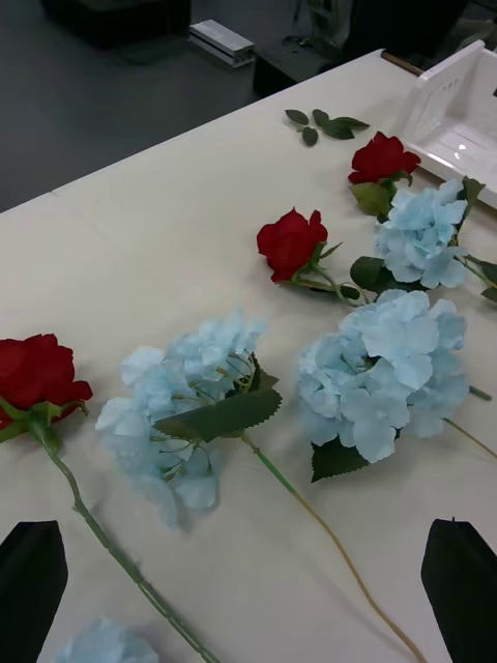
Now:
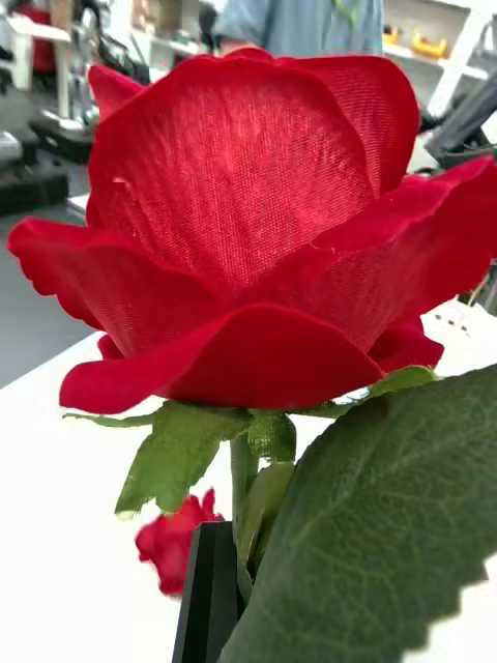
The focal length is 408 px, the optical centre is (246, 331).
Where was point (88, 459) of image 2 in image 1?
[221, 198]
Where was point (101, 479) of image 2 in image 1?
[231, 212]
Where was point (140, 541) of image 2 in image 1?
[260, 239]
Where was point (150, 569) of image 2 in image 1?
[264, 269]
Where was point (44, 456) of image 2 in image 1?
[188, 191]
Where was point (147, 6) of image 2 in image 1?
out of view
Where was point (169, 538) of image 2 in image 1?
[282, 236]
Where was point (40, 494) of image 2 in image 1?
[187, 213]
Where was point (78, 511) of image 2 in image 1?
[213, 227]
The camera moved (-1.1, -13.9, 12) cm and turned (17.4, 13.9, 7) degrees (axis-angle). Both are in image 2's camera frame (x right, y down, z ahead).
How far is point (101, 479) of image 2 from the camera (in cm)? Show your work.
In image 1: (231, 212)
Lens distortion: small
With the camera's turn undone = (231, 212) rotated by (-17.4, -13.9, -7) degrees = (124, 346)
Parallax in y = 346 - 479 = -133 px
Pixels from centre = 346 - 331 = 15 px
Depth = (focal length · move down - pixels from centre · move ahead) / parallax = (408 · (-13.9) - 15 · 12) / (-133) = (-5671.2 - 180) / (-133) = -5851.2 / (-133) = 44.0 cm
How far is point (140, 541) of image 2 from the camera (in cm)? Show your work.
In image 1: (260, 239)
Lens distortion: small
With the camera's turn undone = (260, 239) rotated by (-17.4, -13.9, -7) degrees = (156, 369)
Parallax in y = 369 - 541 = -172 px
Pixels from centre = 369 - 331 = 38 px
Depth = (focal length · move down - pixels from centre · move ahead) / parallax = (408 · (-13.9) - 38 · 12) / (-172) = (-5671.2 - 456) / (-172) = -6127.2 / (-172) = 35.6 cm
